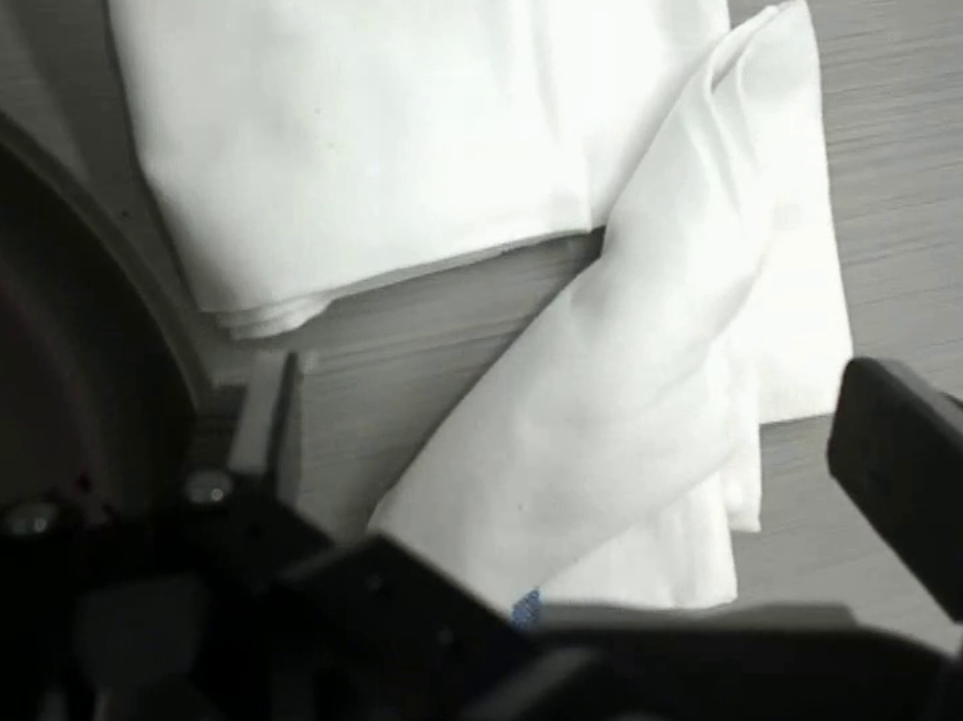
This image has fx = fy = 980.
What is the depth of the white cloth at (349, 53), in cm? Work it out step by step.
True span ≈ 19.5 cm
Edges: (124, 71), (727, 23)
Apparent span = √((727 − 124)² + (71 − 23)²) = 605 px
Depth = focal length × true span ÷ apparent span = 980 × 19.5 ÷ 605 = 31.6 cm
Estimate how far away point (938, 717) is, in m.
0.077
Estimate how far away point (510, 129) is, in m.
0.306
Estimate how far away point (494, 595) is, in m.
0.309
